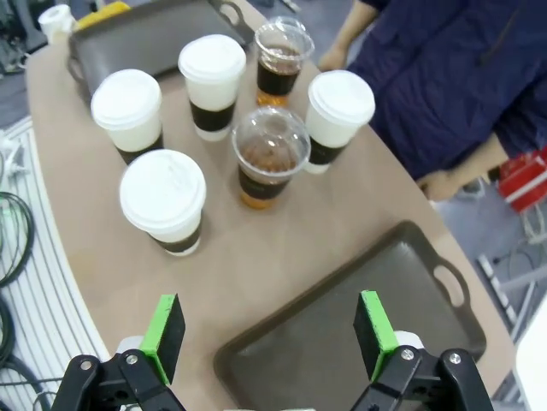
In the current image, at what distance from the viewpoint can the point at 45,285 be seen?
0.495 meters

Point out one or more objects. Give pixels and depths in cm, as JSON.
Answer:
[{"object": "cups", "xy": [161, 200], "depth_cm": 28.3}, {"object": "trays", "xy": [332, 343], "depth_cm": 41.6}]

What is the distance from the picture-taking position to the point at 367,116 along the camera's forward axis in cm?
37.6

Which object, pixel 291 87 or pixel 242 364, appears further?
pixel 291 87

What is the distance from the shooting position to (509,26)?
0.320m

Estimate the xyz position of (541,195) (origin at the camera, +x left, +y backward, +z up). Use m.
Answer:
(-1.854, -1.567, 0.129)

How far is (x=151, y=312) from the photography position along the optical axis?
39.5 cm

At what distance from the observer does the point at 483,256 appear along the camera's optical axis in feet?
5.071

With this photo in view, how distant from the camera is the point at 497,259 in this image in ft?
5.266

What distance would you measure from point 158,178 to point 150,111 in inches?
3.90

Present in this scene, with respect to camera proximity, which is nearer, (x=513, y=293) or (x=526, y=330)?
(x=526, y=330)

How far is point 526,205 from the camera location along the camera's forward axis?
171.1 centimetres

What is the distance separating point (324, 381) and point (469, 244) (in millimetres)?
1637

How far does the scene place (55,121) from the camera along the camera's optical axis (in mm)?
474

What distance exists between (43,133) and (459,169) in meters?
0.880

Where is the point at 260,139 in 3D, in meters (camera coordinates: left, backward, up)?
(0.015, -0.332, 0.081)

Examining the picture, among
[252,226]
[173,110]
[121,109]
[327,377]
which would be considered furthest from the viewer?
[173,110]

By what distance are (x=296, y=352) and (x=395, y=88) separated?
0.520 metres
